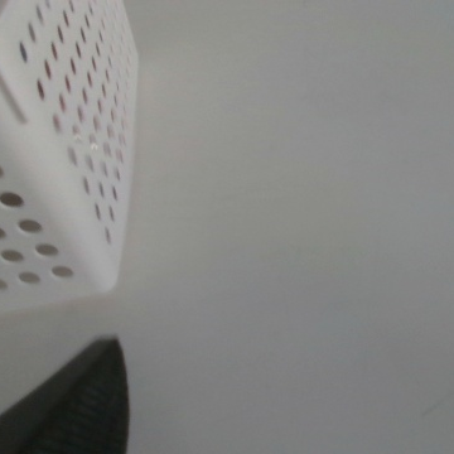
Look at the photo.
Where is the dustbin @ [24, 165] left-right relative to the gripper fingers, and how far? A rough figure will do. left: 4 inches
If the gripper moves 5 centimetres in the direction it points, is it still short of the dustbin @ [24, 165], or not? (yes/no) yes
